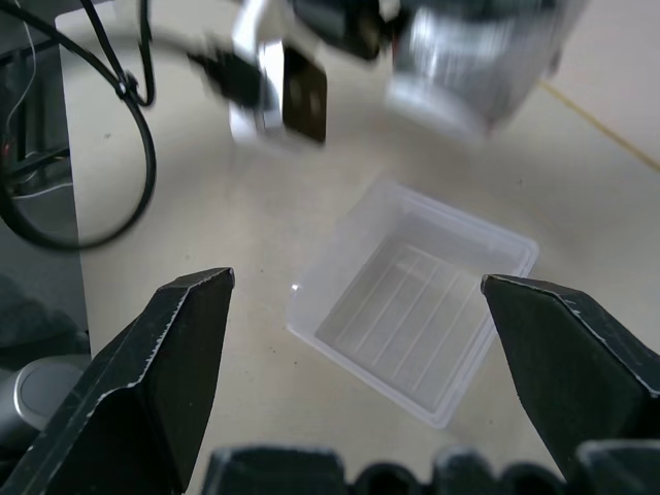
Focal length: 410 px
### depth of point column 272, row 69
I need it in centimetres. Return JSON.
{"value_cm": 16.3}

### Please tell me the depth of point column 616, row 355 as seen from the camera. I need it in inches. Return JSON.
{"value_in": 2.4}

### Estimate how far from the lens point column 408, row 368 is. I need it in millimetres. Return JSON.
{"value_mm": 233}

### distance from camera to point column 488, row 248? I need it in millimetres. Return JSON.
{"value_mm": 261}

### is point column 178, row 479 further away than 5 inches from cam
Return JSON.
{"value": false}

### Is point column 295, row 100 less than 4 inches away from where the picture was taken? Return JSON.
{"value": false}

